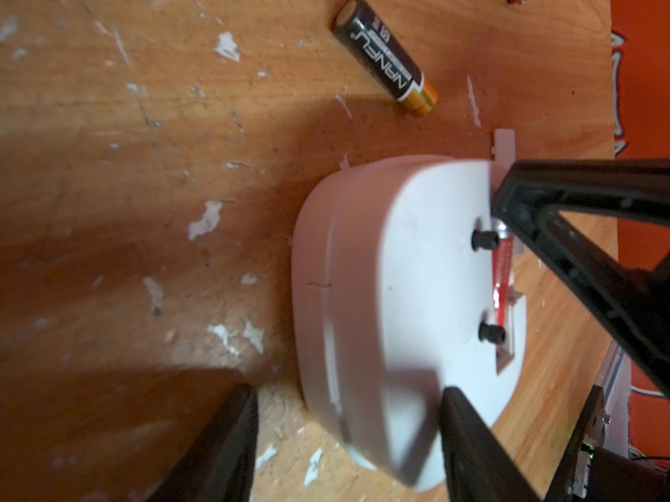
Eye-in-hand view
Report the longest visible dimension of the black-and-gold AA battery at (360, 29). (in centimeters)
5.0 cm
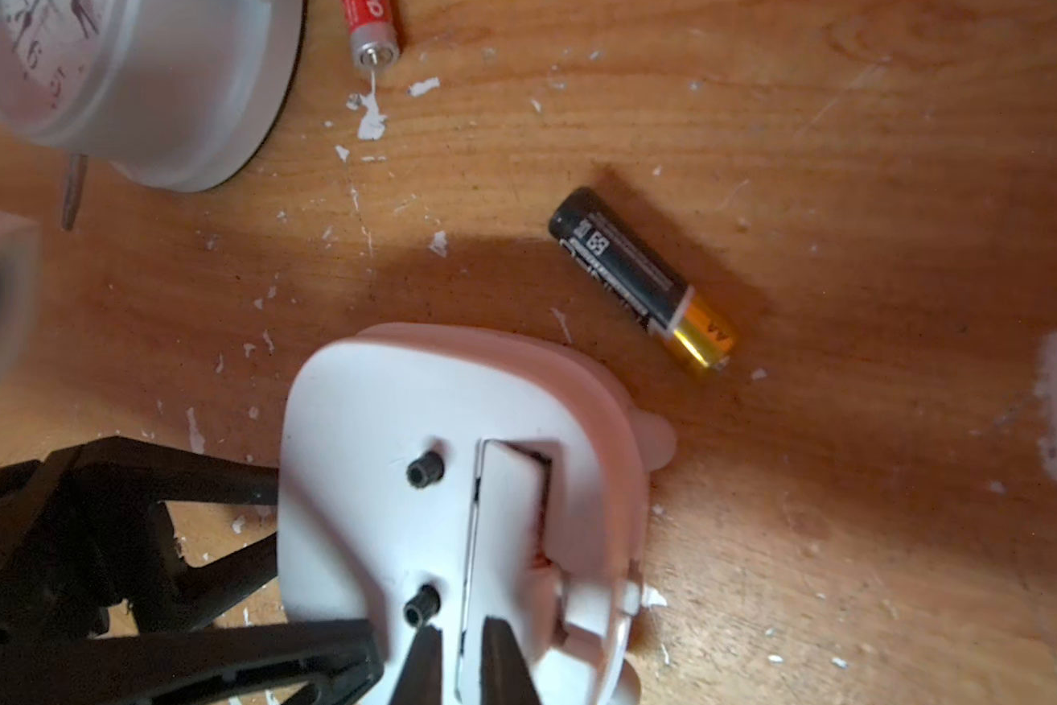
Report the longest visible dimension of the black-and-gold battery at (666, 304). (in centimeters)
4.9 cm
